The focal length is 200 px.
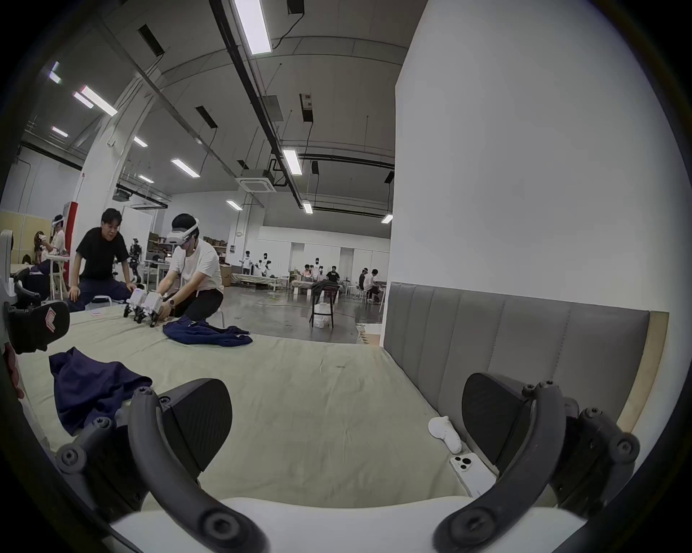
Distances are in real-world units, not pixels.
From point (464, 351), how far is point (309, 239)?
7.92m

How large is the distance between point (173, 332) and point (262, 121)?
403.4 centimetres

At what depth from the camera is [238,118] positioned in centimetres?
436.0

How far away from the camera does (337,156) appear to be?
447.9 cm

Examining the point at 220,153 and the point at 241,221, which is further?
the point at 241,221

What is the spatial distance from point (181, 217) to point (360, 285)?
6.62m

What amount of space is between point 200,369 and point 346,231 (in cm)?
797.2

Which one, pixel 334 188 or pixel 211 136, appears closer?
pixel 211 136

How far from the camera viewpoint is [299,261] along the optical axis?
7882 mm

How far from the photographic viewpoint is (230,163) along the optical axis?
6.59 meters

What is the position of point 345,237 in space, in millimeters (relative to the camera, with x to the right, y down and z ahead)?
(-27, -1575, 8091)

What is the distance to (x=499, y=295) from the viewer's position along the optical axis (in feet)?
1.23

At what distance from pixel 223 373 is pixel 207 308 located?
3.132 feet

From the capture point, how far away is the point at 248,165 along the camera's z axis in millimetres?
6879

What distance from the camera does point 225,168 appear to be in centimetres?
574.6

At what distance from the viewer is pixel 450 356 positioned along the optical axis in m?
0.50

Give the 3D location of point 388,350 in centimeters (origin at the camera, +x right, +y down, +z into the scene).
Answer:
(22.5, 38.9, 102.5)

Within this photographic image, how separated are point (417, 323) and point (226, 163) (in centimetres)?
909.6

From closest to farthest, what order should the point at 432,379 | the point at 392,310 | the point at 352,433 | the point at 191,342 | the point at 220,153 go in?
the point at 352,433, the point at 432,379, the point at 191,342, the point at 392,310, the point at 220,153

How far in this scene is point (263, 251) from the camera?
7.79 metres

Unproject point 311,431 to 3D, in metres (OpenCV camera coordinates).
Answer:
(-0.084, 0.377, 0.404)

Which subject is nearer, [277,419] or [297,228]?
[277,419]

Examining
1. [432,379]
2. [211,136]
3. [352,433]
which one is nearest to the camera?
[352,433]
